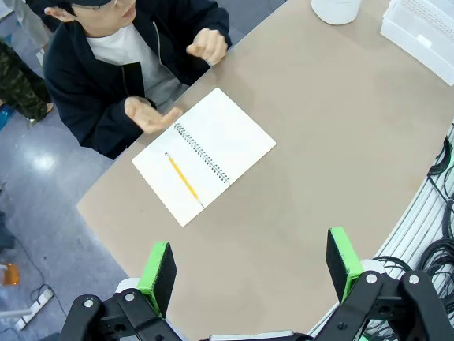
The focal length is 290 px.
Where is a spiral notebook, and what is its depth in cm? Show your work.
Location: (214, 143)
Endpoints: (157, 194), (247, 115)
Size in pixels = sqrt((247 - 157)**2 + (194 - 115)**2) = 120 px
True size ~ 27.8 cm
Distance from the camera = focal length * true size / size in pixels = 290 * 27.8 / 120 = 67.2 cm
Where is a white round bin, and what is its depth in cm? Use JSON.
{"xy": [333, 3], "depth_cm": 64.1}
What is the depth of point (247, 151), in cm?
63.8
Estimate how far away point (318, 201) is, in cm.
58.4
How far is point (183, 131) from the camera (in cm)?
67.5
